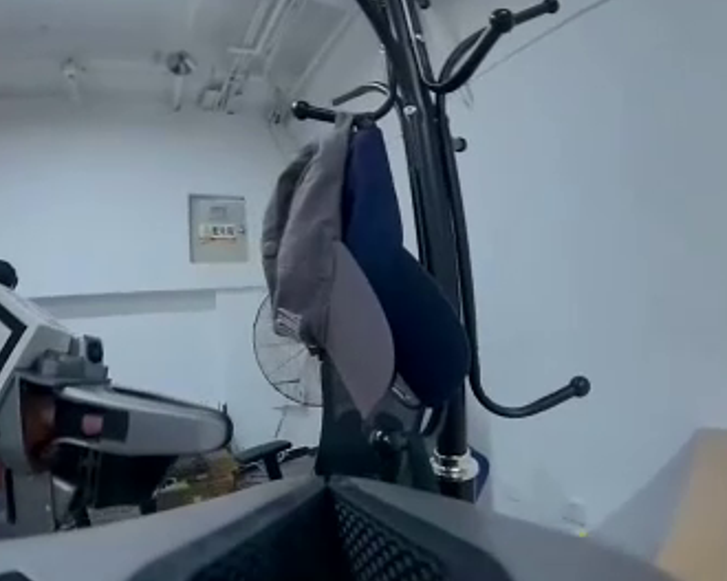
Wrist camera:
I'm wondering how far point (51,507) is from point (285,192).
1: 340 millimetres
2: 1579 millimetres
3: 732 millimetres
1
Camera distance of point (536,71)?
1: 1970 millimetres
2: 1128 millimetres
2
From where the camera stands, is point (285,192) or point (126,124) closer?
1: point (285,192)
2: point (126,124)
1
